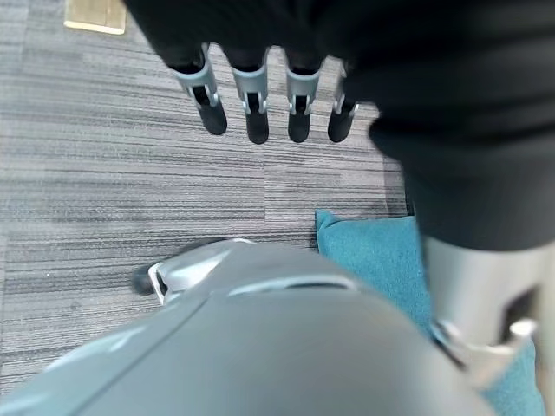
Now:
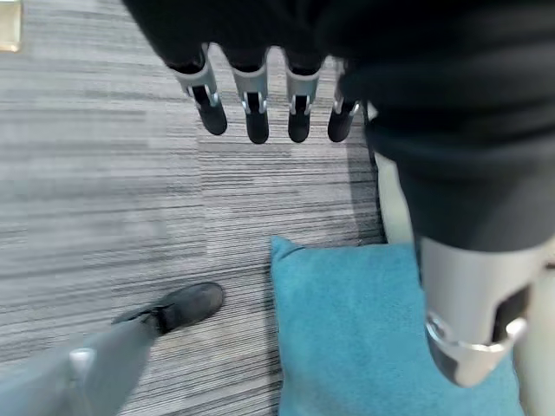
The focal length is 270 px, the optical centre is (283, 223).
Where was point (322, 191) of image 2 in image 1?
[359, 175]
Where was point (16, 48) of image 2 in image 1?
[121, 31]
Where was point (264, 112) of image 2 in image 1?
on the gripper
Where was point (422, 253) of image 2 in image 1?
on the gripper
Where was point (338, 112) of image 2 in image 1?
on the gripper
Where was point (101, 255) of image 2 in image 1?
[184, 210]
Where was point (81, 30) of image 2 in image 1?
hidden
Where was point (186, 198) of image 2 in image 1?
[251, 171]
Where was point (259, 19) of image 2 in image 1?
on the gripper
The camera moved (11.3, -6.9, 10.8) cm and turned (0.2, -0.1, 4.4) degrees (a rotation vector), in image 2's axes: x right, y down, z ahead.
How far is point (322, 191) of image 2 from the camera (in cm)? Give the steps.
In image 1: (359, 175)
Lens distortion: small
Without the rotation = (359, 175) rotated by (-0.2, 0.1, -4.4) degrees = (356, 170)
Shift in x = 356 - 322 = 34 px
Pixels from centre = 356 - 283 = 73 px
Depth = (focal length * move right - pixels from centre * move ahead) / shift = (270 * 11.3 - 73 * 10.8) / 34 = (3051 - 788.4) / 34 = 2262.6 / 34 = 66.5 cm
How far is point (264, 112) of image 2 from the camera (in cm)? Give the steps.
In image 1: it moves with the camera, so can't triangulate
Depth ~ 17.0 cm
